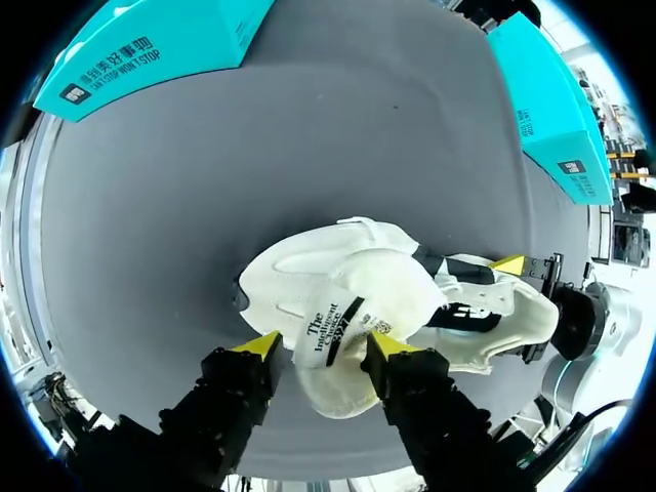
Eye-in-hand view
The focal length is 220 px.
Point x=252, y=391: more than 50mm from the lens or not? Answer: Yes
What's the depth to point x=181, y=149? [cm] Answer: Point x=181, y=149 sits about 16.3cm away.
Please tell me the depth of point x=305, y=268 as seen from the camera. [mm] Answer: Approximately 135mm.
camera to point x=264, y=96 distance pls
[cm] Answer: I'd estimate 16.7cm.
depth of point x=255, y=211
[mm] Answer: 181mm, roughly.
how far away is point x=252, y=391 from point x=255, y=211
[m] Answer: Somewhere around 0.148m.
